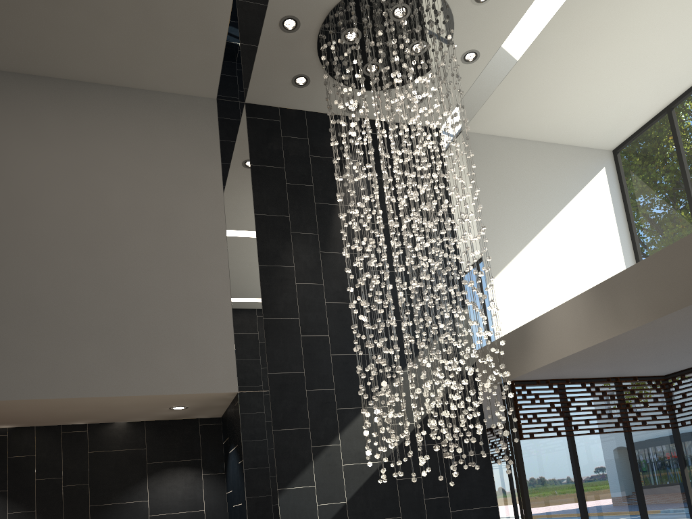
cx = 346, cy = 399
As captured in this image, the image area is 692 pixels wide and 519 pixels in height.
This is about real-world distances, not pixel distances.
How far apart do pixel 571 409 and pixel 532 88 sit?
3.60 metres

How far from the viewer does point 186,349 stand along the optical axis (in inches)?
214

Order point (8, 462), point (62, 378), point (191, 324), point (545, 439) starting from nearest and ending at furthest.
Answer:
point (62, 378)
point (191, 324)
point (8, 462)
point (545, 439)

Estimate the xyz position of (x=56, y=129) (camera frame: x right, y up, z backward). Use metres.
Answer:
(-2.72, 2.53, -5.47)

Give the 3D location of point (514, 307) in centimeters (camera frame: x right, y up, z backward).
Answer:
(195, 107, -675)

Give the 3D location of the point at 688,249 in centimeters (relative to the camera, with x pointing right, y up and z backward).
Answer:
(250, 110, -425)

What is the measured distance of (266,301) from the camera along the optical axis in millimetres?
5779

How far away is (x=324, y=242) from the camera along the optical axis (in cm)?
612

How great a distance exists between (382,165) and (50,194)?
3037mm

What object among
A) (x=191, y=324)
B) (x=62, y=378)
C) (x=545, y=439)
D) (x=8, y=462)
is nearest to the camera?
(x=62, y=378)

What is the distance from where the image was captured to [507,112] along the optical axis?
22.3 ft

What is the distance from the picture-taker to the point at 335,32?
5.38 meters

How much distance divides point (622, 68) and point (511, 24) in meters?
1.60

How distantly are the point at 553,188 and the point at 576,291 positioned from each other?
138 cm

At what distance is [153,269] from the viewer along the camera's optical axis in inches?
216

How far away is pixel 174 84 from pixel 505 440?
500 centimetres

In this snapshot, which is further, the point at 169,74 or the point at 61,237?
the point at 169,74

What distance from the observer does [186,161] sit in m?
5.82

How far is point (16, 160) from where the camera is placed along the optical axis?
5.29 m

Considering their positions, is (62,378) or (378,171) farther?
(378,171)

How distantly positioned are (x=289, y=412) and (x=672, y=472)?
4.71 meters

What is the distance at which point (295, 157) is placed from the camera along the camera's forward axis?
623cm
